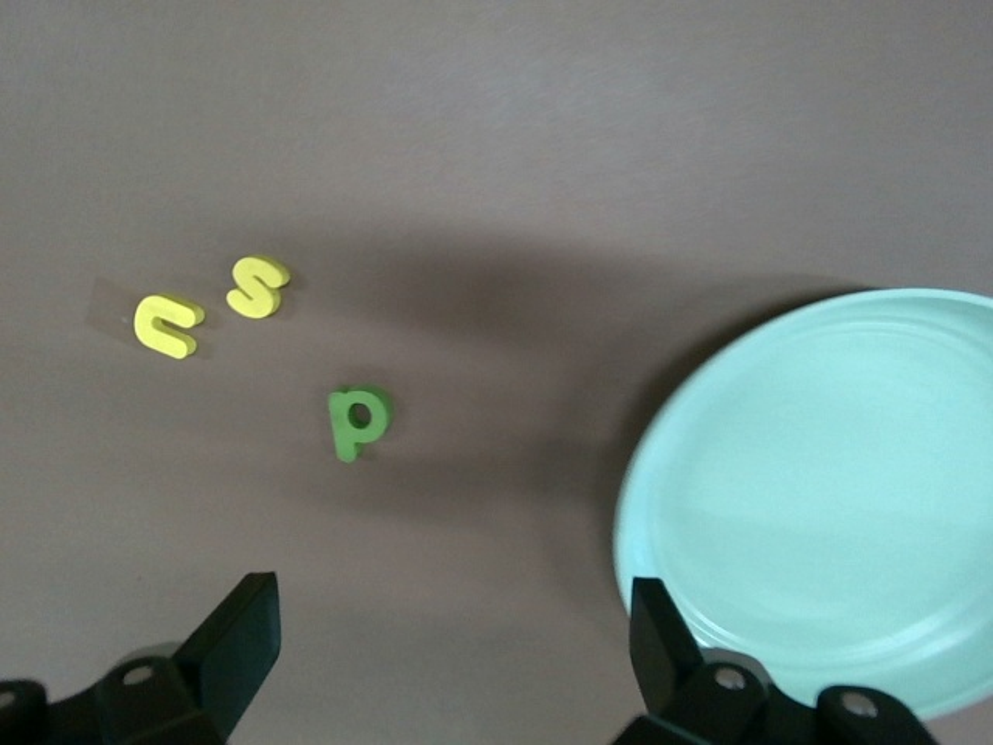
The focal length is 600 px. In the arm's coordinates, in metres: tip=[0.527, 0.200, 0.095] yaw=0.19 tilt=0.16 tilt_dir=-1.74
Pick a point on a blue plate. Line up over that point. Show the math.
Blue plate: pixel (804, 503)
Going straight down, the gripper lands at: (486, 449)
Error right in the picture ≈ 0.136 m
Error up in the picture ≈ -0.021 m
Picture right, in the arm's axes = (cos(yaw), sin(yaw)) = (cos(0.19), sin(0.19)) = (0.982, 0.189)
Picture up, in the arm's axes = (-sin(yaw), cos(yaw)) = (-0.189, 0.982)
Move = error right × picture right + error up × picture up = 0.136 × (0.982, 0.189) + (-0.021) × (-0.189, 0.982) = (0.138, 0.005) m
New position = tip + move = (0.527, 0.200) + (0.138, 0.005) = (0.665, 0.205) m
Length of the move = √(0.138² + 0.005²) = 0.138 m
Lined up already (within 0.02 m)? 0.138 ≥ 0.02, so no
